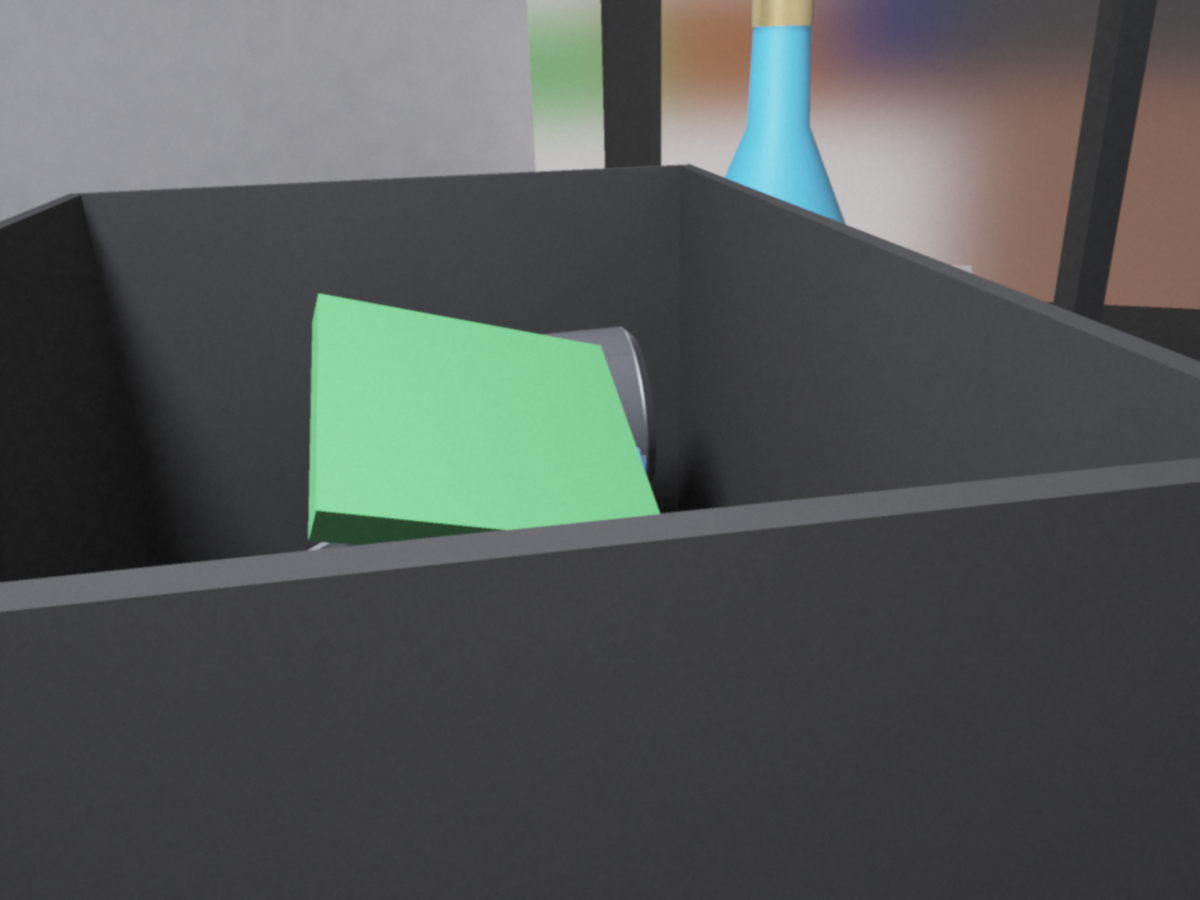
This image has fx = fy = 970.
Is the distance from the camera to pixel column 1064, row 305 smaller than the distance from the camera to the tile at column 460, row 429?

Nope

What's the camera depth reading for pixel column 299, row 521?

52.7 cm

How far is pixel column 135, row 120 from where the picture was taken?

297.8 cm

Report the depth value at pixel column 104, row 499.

44.2 cm

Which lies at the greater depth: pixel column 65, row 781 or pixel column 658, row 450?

Pixel column 658, row 450

